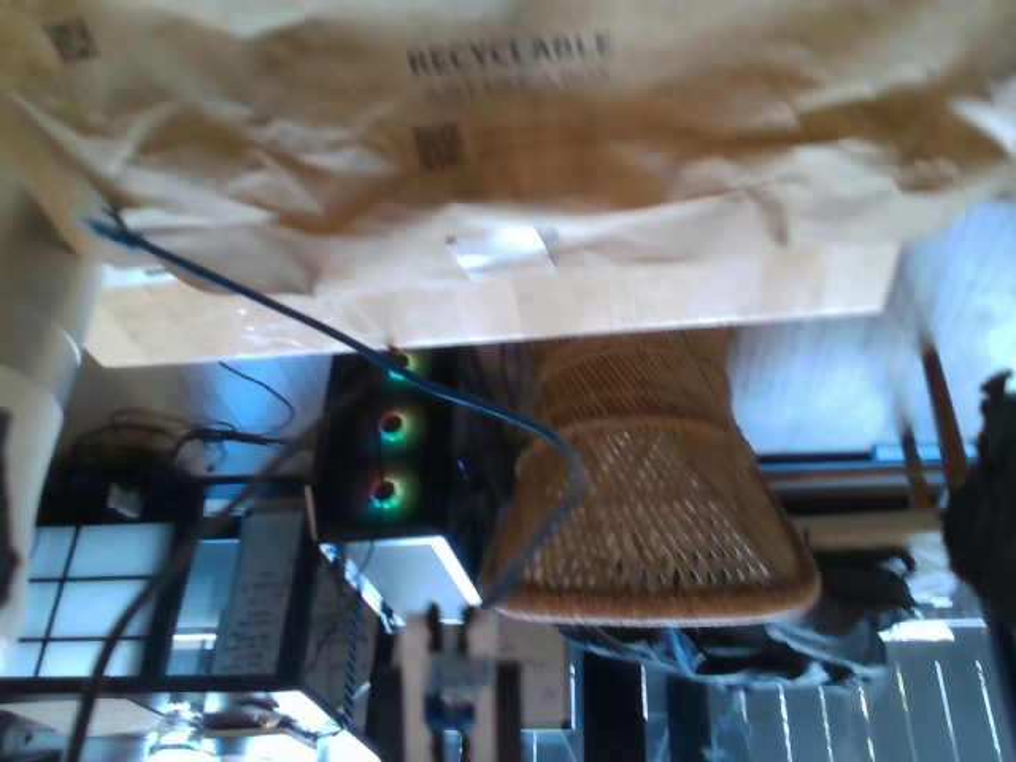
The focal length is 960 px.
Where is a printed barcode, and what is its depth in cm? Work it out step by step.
Location: (438, 142)
Edges: (436, 124), (443, 168)
Apparent span = √((443 - 436)² + (168 - 124)²) = 45 px
Physical span ≈ 2.2 cm
Depth = focal length · physical span / apparent span = 960 · 2.2 / 45 = 46.9 cm
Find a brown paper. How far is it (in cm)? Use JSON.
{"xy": [283, 142], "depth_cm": 47.5}
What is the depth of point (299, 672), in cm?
160.4
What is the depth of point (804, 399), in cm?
210.9
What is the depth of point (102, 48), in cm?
43.3
